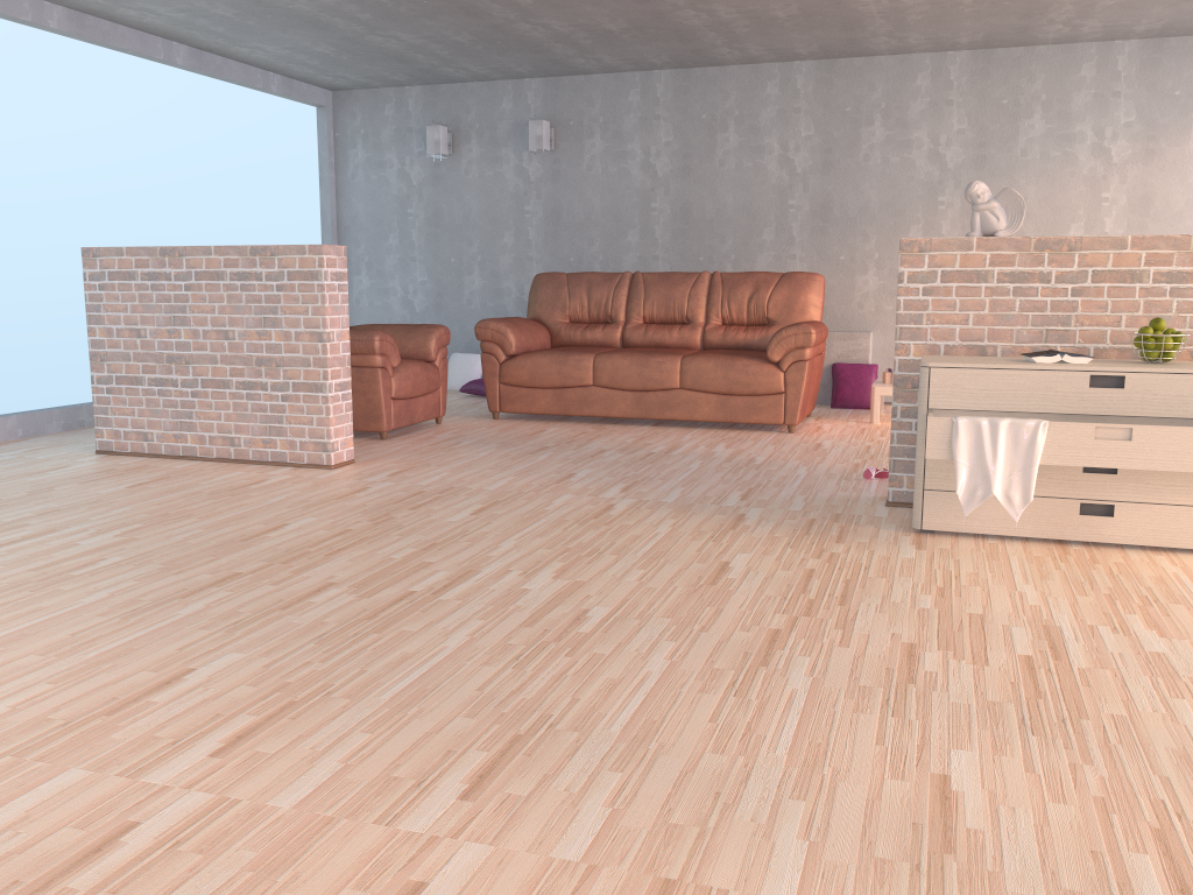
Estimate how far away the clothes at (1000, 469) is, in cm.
337.9
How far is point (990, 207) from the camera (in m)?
3.885
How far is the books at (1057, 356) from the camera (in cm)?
361.4
